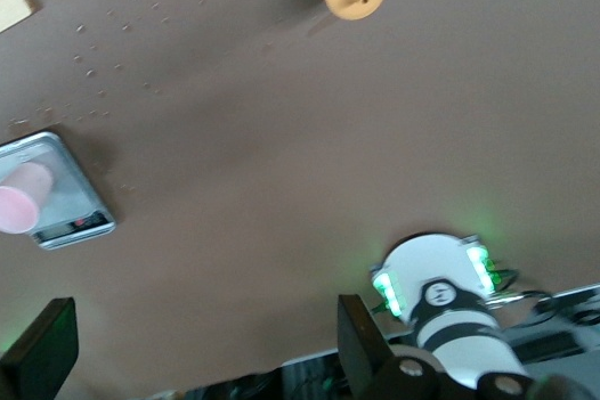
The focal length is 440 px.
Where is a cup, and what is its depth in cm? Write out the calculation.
Location: (10, 206)
Opposite edges: (4, 181), (39, 217)
Span in pixels = sqrt((39 - 4)^2 + (217 - 181)^2) = 50 px
Real span: about 6.5 cm
Depth = focal length * real span / span in pixels = 440 * 6.5 / 50 = 57.2 cm
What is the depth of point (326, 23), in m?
0.57
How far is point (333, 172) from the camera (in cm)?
68.6
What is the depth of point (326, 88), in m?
0.61
